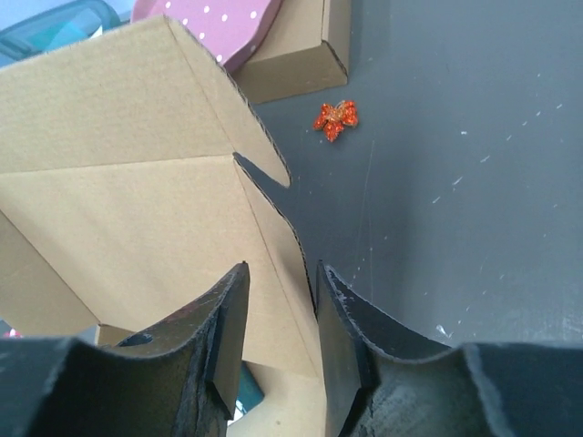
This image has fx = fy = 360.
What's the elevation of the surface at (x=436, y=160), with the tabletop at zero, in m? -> 0.000
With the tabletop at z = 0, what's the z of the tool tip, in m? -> 0.182
